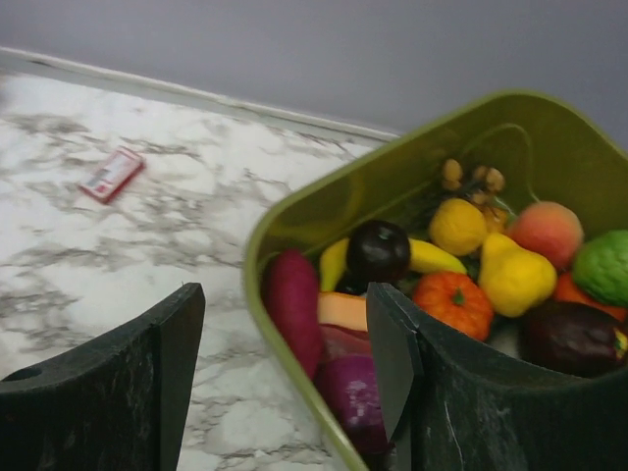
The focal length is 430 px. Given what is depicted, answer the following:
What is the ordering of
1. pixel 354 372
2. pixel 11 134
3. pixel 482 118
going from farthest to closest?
1. pixel 11 134
2. pixel 482 118
3. pixel 354 372

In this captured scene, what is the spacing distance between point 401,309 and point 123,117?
1.786ft

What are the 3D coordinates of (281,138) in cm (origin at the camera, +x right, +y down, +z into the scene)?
(-4.4, -13.0, 57.1)

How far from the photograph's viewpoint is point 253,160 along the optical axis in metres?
0.548

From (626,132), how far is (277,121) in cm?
45.4

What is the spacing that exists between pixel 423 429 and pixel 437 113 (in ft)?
1.795

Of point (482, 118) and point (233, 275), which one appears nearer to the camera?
point (482, 118)

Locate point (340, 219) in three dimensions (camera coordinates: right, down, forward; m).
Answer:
(0.024, -0.015, 0.405)

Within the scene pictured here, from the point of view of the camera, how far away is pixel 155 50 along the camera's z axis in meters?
0.550

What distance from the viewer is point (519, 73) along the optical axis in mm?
498

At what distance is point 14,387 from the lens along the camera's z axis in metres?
0.062

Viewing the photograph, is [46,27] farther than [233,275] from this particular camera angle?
Yes

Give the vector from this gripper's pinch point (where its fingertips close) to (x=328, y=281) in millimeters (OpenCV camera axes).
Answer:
(24, 26, 272)

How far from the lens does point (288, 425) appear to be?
0.409 meters

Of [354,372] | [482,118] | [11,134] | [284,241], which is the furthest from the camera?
[11,134]

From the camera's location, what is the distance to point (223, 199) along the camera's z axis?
51.4cm

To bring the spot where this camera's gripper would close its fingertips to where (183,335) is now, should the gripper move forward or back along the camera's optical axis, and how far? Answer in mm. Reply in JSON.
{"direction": "back", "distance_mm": 29}

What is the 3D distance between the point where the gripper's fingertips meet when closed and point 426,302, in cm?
29.0

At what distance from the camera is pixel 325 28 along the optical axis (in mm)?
487

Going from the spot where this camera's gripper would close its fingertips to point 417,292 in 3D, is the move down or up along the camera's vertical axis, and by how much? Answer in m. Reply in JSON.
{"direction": "down", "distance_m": 0.038}

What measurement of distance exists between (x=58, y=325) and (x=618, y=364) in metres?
0.525

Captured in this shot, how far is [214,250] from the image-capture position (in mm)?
481

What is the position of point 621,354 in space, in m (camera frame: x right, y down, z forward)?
(0.267, 0.104, 0.370)

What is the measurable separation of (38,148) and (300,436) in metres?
0.453

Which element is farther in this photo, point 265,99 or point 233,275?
point 265,99

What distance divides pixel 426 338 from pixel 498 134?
0.436 metres

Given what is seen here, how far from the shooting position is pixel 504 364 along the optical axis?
77 mm
